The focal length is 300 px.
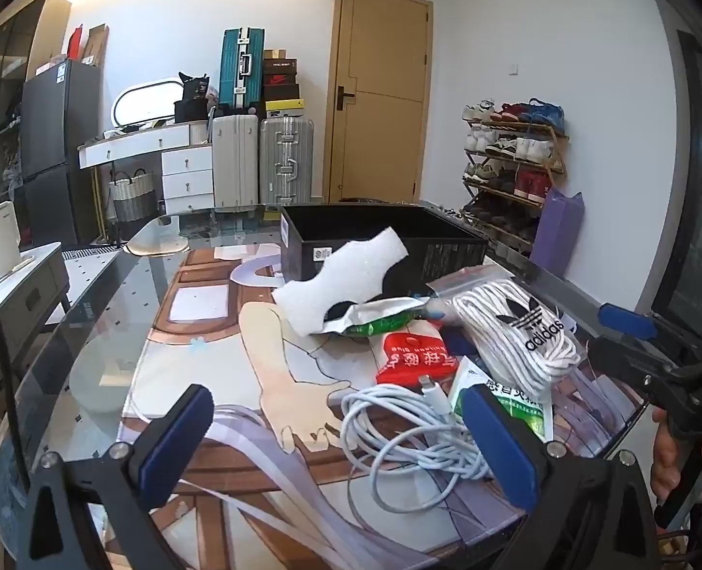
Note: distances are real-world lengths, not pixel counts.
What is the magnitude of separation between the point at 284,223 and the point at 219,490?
0.231m

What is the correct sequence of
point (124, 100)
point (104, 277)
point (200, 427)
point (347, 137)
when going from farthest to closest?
point (347, 137) → point (124, 100) → point (104, 277) → point (200, 427)

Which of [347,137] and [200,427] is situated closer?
[200,427]

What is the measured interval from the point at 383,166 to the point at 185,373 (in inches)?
103.63

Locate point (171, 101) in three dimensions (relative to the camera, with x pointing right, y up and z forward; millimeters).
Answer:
(-1284, 1369, 1568)

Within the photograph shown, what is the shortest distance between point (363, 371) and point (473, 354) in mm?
94

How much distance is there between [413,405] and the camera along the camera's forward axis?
0.129m

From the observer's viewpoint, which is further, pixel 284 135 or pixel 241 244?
pixel 284 135

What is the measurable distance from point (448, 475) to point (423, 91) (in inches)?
114.91

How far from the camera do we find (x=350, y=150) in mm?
2356

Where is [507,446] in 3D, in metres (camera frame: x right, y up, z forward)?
(0.050, -0.049, 0.073)

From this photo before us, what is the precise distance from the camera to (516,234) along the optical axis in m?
1.459

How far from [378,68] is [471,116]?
1.048 m

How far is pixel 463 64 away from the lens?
1.791m

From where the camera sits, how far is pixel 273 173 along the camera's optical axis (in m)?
1.782

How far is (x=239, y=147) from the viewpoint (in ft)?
5.363

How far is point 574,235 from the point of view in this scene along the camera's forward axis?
124.3cm

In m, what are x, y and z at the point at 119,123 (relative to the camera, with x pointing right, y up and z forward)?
(-1.714, 1.258, 1.469)

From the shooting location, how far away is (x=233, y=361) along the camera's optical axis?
0.192 meters

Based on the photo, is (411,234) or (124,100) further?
(124,100)

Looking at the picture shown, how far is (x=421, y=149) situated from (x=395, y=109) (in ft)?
1.527

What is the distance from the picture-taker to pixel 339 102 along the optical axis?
211.6 centimetres

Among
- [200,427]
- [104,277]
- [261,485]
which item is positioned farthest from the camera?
[104,277]
